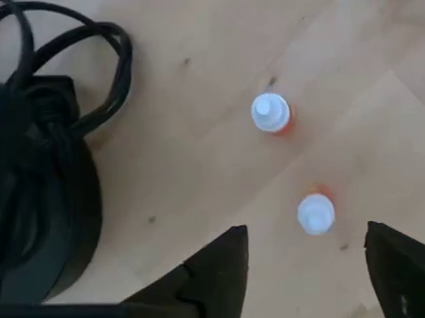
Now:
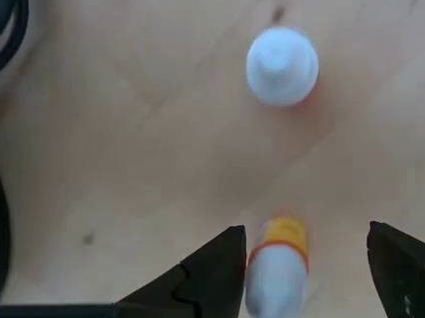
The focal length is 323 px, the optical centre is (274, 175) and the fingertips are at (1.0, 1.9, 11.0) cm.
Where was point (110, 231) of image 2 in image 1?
[168, 215]
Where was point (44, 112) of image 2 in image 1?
[132, 139]
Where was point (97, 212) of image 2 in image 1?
[160, 202]
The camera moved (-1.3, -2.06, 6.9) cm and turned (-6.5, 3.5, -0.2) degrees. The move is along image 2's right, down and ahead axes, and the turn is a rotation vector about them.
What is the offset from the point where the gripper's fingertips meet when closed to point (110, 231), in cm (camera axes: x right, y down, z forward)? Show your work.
In image 1: (168, 215)
Lens distortion: small
Without the rotation = (168, 215) rotated by (6.5, -3.5, 0.2) degrees = (146, 178)
Disparity in y = 178 - 231 = -53 px
Pixels from centre = 178 - 175 = 3 px
Depth = (focal length · move down - pixels from centre · move ahead) / disparity = (323 · (-2.06) - 3 · 6.9) / (-53) = (-665.38 - 20.7) / (-53) = -686.08 / (-53) = 12.9 cm
Right of the camera = (x - centre x) · depth / focal length = (110 - 274) · 12.9 / 323 = -6.5 cm
Down from the camera = (y - centre y) · depth / focal length = (231 - 175) · 12.9 / 323 = 2.2 cm
From the fingertips = (right, down, depth) - fingertips = (-6.5, 2.2, 12.9) - (1.0, 1.9, 11.0) = (-7.5, 0.3, 1.9) cm
Between the fingers? no
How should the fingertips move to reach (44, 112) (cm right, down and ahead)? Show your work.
In image 1: (132, 139)
Lens distortion: small
Without the rotation = (132, 139) rotated by (6.5, -3.5, 0.2) degrees = (105, 99)
Disparity in x = 105 - 44 = 61 px
Pixels from centre = 105 - 274 = -169 px
Depth = (focal length · move right - pixels from centre · move ahead) / disparity = (323 · (-1.3) - (-169) · 6.9) / 61 = (-419.9 - (-1166.1)) / 61 = 746.2 / 61 = 12.2 cm
Right of the camera ≈ -8.8 cm
Down from the camera ≈ -2.5 cm
From the fingertips = (right, down, depth) - fingertips = (-8.8, -2.5, 12.2) - (1.0, 1.9, 11.0) = (-9.8, -4.4, 1.2) cm
Between the fingers? no
